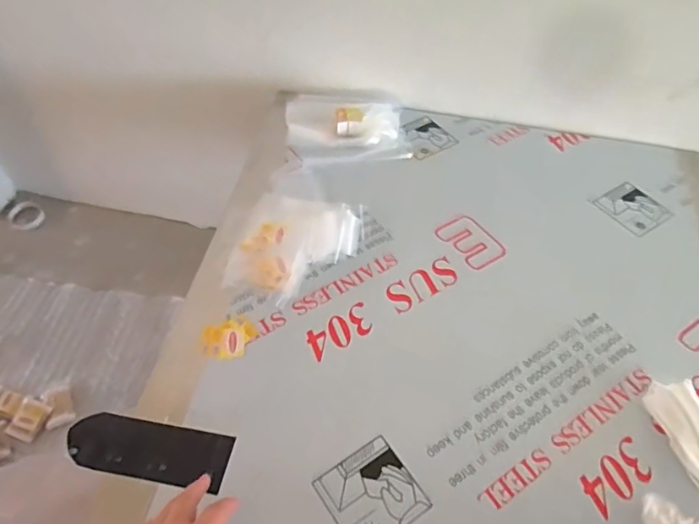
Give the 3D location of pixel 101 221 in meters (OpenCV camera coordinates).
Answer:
(-0.628, -0.102, 1.270)

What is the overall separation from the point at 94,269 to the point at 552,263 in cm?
103.6

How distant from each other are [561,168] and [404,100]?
12.21 inches

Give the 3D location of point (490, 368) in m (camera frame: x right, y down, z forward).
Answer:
(0.174, 0.132, 0.619)

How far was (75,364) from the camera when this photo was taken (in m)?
1.070

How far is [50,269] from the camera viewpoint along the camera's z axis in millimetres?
1201

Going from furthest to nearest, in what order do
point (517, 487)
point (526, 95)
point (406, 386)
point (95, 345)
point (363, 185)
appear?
1. point (95, 345)
2. point (526, 95)
3. point (363, 185)
4. point (406, 386)
5. point (517, 487)

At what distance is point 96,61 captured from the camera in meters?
1.218

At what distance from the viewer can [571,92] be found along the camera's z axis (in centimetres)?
87.1

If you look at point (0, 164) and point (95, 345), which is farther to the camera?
point (0, 164)

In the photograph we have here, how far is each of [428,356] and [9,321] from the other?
0.969 meters

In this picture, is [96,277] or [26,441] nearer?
[26,441]

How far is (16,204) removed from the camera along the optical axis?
4.382ft

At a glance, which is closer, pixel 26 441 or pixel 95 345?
pixel 26 441

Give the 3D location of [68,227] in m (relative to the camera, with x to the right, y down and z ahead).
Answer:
(-0.713, -0.087, 1.270)

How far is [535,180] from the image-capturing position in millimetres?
836

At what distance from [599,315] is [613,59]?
1.466ft

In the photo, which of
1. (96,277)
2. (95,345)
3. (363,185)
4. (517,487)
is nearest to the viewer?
(517,487)

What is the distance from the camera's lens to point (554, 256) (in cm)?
73.2

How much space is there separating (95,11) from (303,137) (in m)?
0.682

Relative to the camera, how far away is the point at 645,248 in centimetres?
75.0

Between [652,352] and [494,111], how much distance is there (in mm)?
493

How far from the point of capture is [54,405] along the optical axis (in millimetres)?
996
